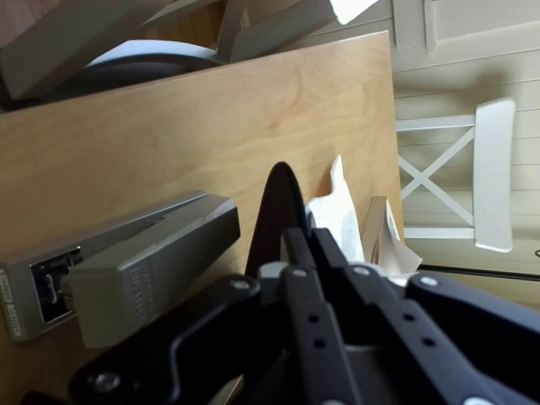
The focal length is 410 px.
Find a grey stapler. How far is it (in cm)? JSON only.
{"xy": [105, 276], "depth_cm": 16.9}
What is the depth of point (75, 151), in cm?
21.5
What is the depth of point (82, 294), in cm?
17.4
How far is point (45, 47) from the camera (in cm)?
41.0
